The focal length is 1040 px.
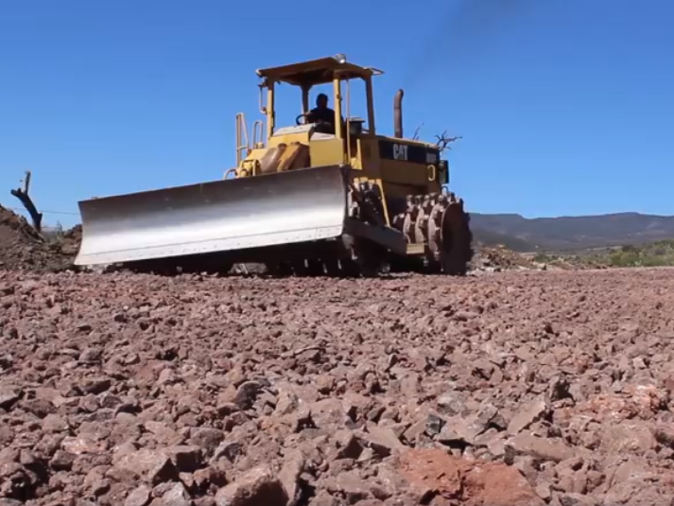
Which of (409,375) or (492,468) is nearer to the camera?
(492,468)

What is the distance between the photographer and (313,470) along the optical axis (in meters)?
3.76

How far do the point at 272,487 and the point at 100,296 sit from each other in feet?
15.4

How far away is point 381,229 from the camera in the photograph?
12.6m

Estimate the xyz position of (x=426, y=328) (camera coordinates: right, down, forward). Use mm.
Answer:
(593, 500, 6872)

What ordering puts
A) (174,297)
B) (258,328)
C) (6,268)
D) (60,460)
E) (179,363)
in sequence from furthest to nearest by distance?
(6,268) > (174,297) > (258,328) > (179,363) > (60,460)

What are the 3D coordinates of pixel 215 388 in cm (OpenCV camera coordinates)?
(-55, 61, 469)

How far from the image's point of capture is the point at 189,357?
5372 millimetres

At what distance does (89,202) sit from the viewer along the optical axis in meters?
13.8

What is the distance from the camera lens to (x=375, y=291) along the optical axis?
987 cm

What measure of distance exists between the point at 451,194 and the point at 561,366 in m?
9.13

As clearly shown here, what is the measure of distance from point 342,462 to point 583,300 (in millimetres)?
6224

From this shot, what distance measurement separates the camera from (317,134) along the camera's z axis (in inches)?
560

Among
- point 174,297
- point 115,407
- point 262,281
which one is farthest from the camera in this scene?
point 262,281

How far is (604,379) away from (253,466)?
2.41 meters

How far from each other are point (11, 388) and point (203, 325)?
2067 mm

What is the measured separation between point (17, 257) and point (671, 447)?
12262 mm

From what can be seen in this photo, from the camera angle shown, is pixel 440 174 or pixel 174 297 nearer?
pixel 174 297

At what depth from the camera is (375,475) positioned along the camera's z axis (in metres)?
3.75

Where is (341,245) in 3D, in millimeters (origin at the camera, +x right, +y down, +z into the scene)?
(57, -91, 12447)

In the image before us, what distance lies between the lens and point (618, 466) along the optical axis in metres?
3.96

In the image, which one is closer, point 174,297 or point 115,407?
point 115,407

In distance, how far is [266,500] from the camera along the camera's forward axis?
340 cm
